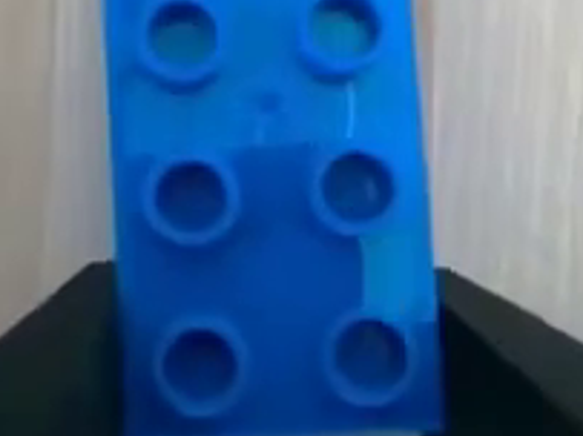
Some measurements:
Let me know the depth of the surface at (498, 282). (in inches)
4.4 in
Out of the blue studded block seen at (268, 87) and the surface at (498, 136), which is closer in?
the blue studded block seen at (268, 87)
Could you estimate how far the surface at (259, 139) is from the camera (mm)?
93 mm
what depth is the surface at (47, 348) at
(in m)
0.083 m
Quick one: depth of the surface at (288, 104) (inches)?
3.7 in
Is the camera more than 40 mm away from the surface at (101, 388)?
yes
